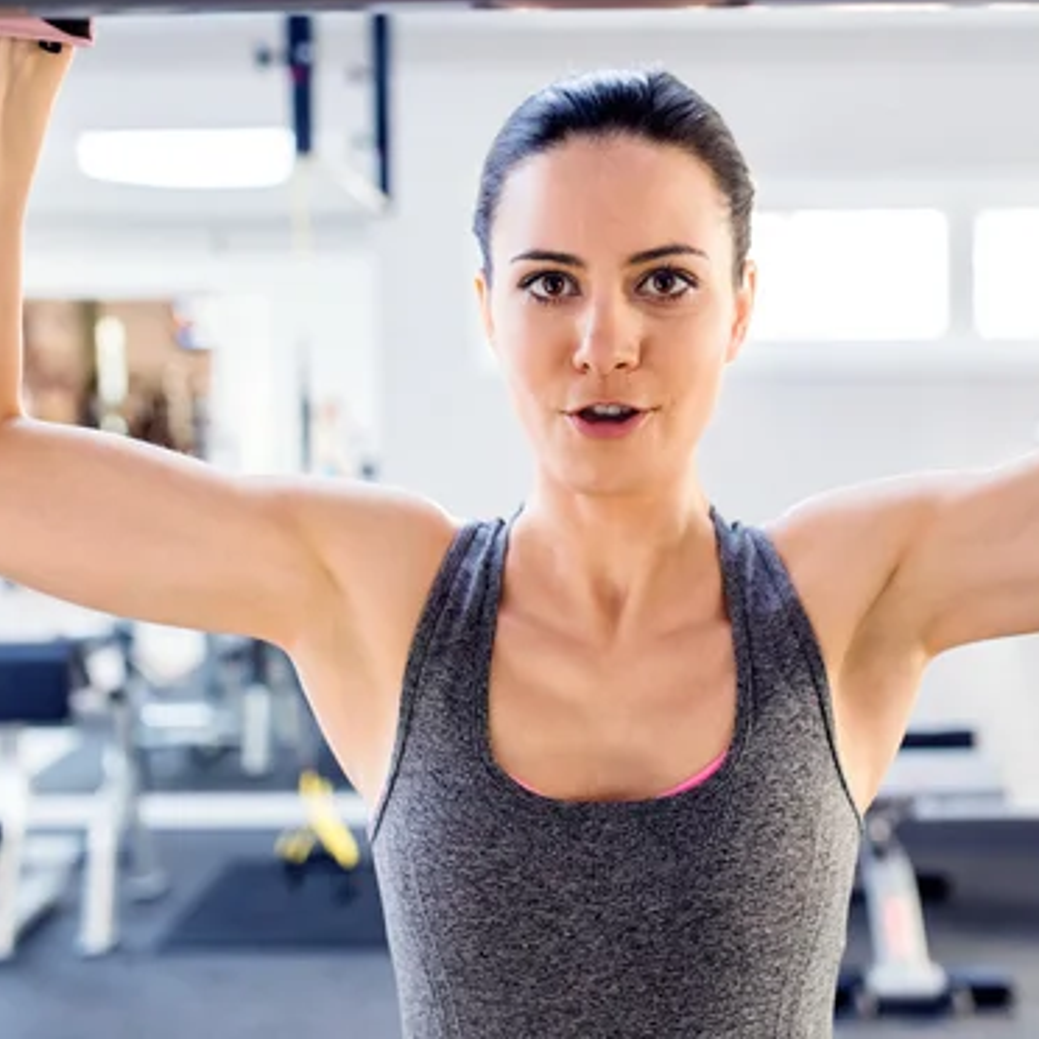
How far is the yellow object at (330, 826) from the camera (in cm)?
393.6
